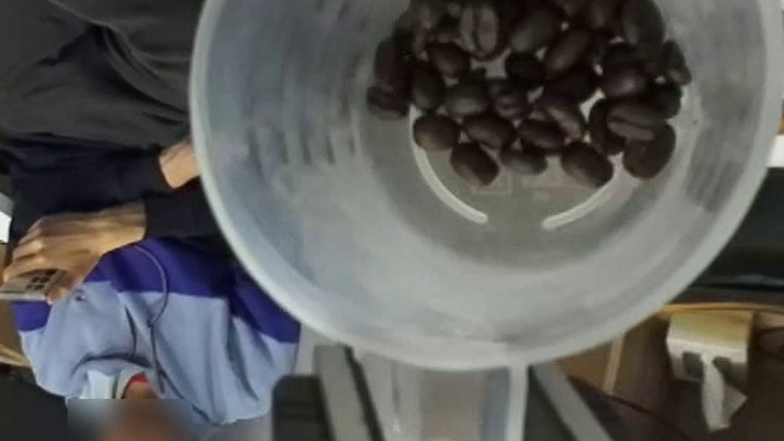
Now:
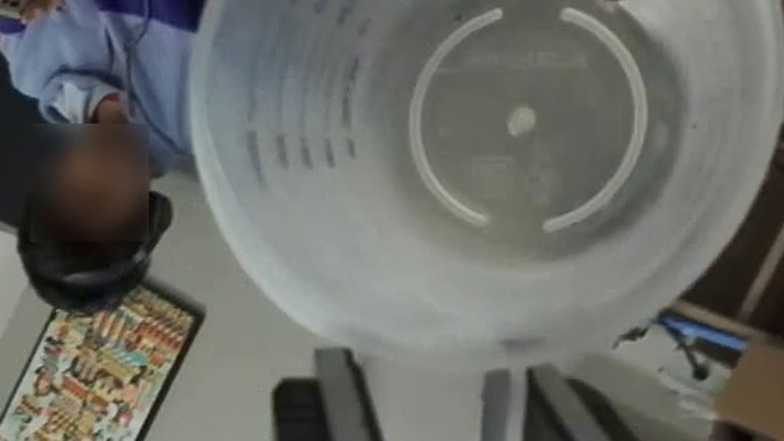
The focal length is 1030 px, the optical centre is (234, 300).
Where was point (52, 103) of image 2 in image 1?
[79, 395]
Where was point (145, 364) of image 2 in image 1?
out of view
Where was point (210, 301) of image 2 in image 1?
out of view
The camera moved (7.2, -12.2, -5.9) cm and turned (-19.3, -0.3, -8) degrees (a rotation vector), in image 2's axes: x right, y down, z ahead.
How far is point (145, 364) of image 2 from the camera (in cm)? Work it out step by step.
Match in image 1: out of view, so can't triangulate
Depth by eye ≈ 277.2 cm
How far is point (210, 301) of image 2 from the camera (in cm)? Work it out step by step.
Match in image 1: out of view, so can't triangulate
Depth by eye ≈ 276.7 cm
